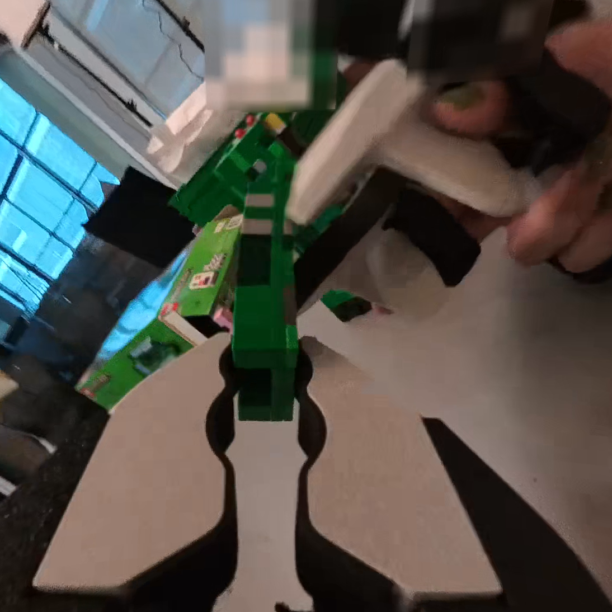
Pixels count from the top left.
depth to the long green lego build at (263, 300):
12.2 cm.
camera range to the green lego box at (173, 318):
52.7 cm.
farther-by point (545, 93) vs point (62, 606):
9.3 cm.
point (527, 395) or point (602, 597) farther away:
Point (527, 395).
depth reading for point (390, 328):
31.4 cm.
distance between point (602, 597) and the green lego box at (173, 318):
50.8 cm.
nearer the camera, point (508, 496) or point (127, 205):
Point (508, 496).
